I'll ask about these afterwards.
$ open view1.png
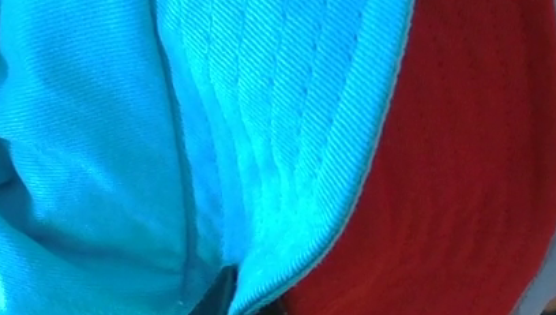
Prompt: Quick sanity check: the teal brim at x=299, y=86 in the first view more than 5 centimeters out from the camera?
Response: Yes

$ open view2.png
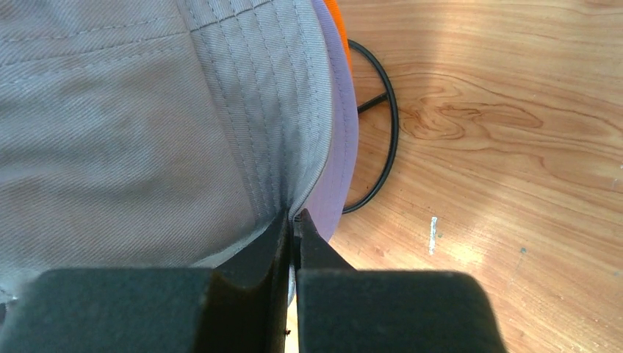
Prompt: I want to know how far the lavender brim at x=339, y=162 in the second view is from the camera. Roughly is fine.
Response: 15 centimeters

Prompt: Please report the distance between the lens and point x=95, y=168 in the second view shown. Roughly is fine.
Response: 12 centimeters

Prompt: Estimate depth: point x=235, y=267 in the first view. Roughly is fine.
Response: 13 centimeters

